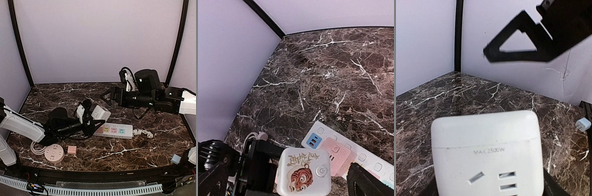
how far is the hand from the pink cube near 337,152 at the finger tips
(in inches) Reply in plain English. Close to 7.1 in.
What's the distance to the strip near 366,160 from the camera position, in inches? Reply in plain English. Close to 9.8 in.
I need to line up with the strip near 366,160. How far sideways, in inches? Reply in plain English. That's 6.5 in right.
